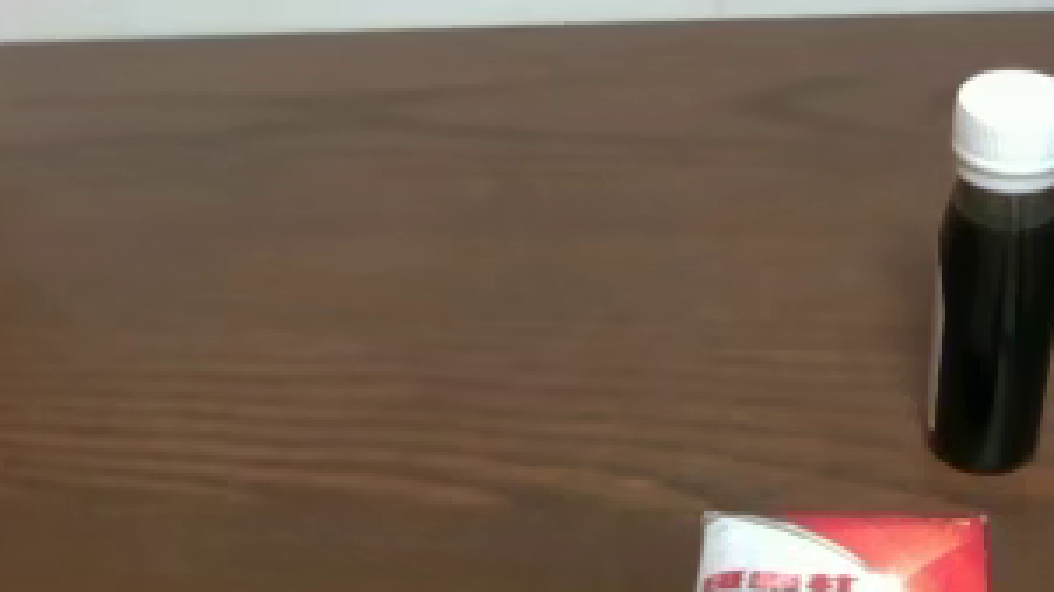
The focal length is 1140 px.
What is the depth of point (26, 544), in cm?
33.1
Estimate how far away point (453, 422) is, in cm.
36.2
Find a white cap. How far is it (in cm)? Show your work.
Pixel: (1013, 106)
Edge pixels: (1015, 71), (1015, 190)
Span in the image = 190 - 71 = 119 px
Physical span ≈ 2.9 cm
Distance from the camera = focal length × physical span / span in the image = 1140 × 2.9 / 119 = 27.8 cm
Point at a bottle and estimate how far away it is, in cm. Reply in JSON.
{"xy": [999, 229], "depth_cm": 28.9}
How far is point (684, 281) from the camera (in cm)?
41.5
